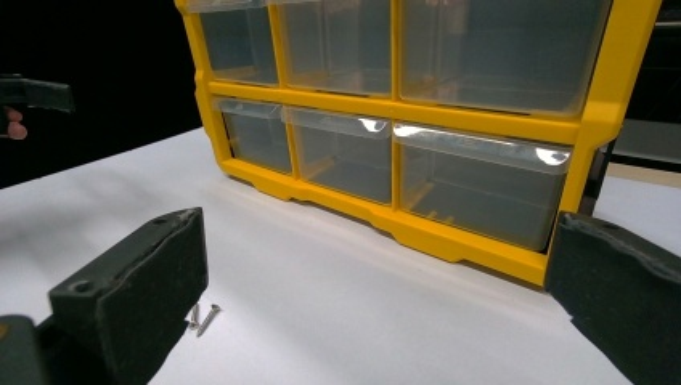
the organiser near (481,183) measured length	11.1 cm.
